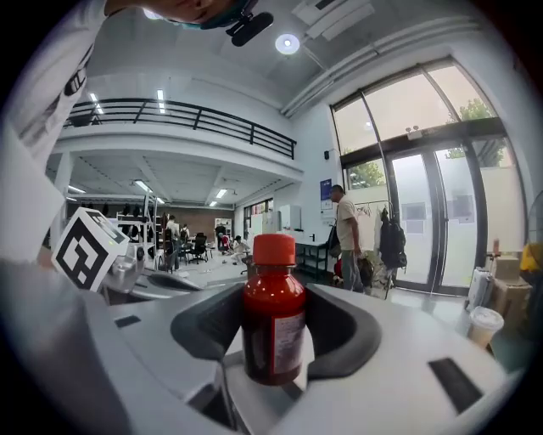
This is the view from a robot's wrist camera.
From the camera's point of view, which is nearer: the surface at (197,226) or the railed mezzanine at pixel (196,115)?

The railed mezzanine at pixel (196,115)

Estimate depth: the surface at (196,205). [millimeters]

6304 millimeters

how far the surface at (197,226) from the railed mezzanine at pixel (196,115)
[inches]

221.1 inches

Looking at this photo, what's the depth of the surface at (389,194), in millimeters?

1872 millimeters

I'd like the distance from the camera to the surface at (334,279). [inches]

91.7 inches

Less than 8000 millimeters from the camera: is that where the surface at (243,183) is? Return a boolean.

True

